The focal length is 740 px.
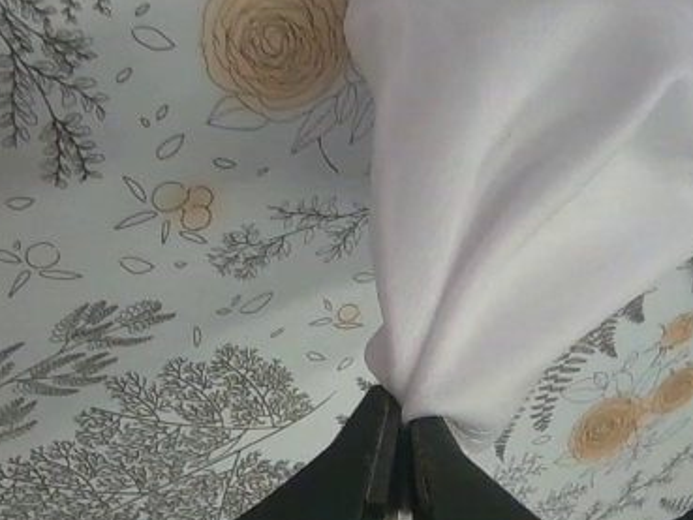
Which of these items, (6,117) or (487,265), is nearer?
(487,265)

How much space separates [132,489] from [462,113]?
7.09 inches

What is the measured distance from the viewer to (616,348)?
304 millimetres

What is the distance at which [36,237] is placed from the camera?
0.655 feet

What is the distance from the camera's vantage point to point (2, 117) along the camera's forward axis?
183 mm

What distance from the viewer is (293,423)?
0.263 meters

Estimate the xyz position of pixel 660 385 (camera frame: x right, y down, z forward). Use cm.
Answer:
(14.7, 5.8, 33.0)

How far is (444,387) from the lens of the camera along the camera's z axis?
0.429 ft

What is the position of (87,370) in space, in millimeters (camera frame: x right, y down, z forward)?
(-77, 33, 225)

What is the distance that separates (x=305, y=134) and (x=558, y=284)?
90 millimetres

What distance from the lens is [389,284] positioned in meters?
0.137

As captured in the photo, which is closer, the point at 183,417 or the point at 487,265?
the point at 487,265

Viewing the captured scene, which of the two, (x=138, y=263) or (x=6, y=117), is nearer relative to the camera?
(x=6, y=117)

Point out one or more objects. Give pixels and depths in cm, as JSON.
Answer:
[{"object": "white t-shirt", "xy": [630, 100], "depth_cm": 14.9}]

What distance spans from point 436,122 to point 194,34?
0.241 feet

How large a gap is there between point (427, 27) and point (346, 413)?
0.154 metres

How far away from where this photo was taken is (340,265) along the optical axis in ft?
0.774

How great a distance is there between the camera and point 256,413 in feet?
0.837
